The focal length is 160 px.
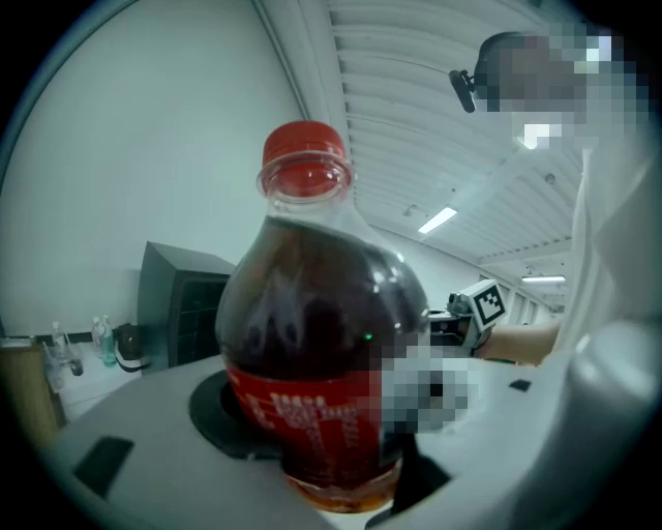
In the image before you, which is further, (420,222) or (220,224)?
(420,222)

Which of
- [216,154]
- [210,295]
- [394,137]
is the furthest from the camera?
[394,137]

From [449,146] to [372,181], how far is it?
1.550 metres

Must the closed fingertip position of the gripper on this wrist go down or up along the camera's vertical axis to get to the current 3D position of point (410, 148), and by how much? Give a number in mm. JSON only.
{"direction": "up", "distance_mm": 1624}

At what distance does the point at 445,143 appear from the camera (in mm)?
1301

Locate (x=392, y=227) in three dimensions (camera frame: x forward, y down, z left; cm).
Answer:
(424.0, -113.9, -175.5)

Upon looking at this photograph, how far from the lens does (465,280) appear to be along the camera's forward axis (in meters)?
3.802

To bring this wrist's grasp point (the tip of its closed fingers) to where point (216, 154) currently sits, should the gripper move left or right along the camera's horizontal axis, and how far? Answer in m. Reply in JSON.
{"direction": "left", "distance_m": 0.738}

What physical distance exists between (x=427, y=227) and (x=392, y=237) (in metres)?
1.452

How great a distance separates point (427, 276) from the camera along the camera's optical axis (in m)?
3.968

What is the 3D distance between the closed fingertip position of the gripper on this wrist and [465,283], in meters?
5.454

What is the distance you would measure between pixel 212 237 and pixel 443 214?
3.087m

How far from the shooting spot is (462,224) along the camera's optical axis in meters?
2.627

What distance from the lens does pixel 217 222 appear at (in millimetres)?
956

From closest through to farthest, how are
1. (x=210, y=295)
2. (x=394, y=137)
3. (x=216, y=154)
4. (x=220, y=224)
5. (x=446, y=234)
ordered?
(x=210, y=295) < (x=216, y=154) < (x=220, y=224) < (x=394, y=137) < (x=446, y=234)

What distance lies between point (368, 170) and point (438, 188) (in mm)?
1225

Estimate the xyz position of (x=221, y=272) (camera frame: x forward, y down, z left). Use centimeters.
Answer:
(53.8, 2.4, 43.2)

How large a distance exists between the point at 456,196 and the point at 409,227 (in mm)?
1907

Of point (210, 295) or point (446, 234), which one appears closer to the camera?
point (210, 295)

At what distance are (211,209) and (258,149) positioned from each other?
621 mm

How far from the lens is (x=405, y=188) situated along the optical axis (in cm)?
251.7

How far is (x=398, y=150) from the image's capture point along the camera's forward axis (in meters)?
1.763

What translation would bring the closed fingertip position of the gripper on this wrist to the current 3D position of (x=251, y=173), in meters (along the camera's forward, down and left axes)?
(0.962, -0.812, 0.656)

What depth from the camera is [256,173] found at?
111.4cm

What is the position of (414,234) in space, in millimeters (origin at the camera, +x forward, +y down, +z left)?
(4029, -907, -2324)

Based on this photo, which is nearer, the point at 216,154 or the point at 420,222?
the point at 216,154

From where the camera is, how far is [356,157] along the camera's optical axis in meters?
2.235
